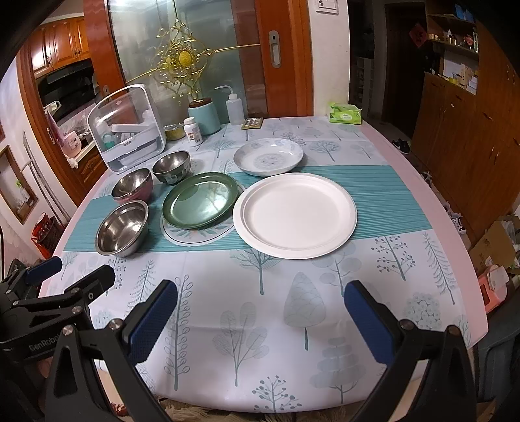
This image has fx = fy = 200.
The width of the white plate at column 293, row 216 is 224 mm.
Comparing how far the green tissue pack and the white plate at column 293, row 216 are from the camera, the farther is the green tissue pack.
